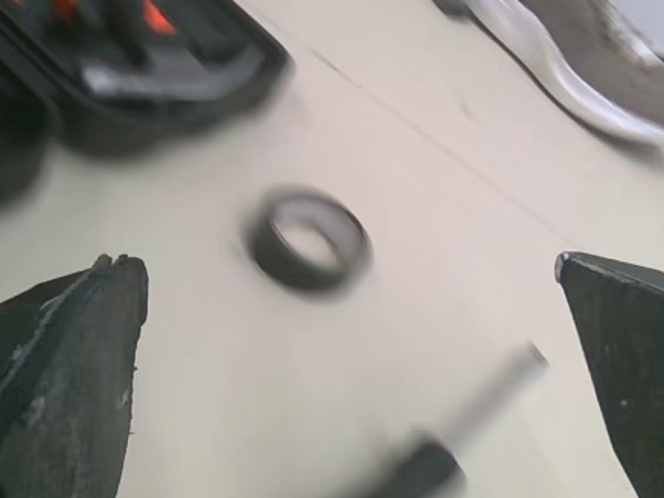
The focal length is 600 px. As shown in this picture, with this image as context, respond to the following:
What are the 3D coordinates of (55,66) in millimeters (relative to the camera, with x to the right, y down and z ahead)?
(-104, -69, 218)

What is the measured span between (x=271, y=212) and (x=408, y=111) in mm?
160

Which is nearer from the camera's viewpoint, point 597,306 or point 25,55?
point 597,306

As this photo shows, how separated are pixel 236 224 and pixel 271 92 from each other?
0.316ft

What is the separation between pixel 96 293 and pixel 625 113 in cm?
47.1

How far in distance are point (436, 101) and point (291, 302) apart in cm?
22.2

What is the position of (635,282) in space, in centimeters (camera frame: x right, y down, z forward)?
(4.0, 0.4, 8.0)

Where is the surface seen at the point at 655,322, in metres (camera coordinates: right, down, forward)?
(0.040, 0.009, 0.075)

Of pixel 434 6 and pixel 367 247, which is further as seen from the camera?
pixel 434 6

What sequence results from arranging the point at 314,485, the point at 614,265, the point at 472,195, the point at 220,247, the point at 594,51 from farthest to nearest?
the point at 594,51 → the point at 472,195 → the point at 220,247 → the point at 314,485 → the point at 614,265

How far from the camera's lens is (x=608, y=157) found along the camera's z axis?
1.429ft

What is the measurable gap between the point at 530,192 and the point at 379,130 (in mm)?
100

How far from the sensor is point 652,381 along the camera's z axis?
0.076m

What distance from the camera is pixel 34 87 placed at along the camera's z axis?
8.21 inches

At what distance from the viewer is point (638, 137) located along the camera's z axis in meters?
0.454

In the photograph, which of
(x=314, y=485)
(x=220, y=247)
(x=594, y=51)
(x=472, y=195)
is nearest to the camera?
(x=314, y=485)

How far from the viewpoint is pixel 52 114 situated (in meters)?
0.206

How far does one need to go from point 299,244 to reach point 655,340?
17.6cm

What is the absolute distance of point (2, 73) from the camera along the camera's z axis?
0.213 meters

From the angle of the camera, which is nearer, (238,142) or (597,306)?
(597,306)

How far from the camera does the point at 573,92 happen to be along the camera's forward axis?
0.458 m

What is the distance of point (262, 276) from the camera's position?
222 millimetres

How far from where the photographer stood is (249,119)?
11.29 inches
